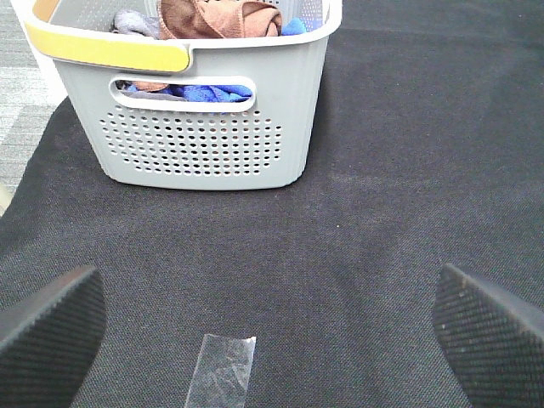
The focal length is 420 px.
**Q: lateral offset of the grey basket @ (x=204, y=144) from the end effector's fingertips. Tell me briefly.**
6.0 cm to the left or so.

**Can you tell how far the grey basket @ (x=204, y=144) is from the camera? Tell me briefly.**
41.1 cm from the camera.

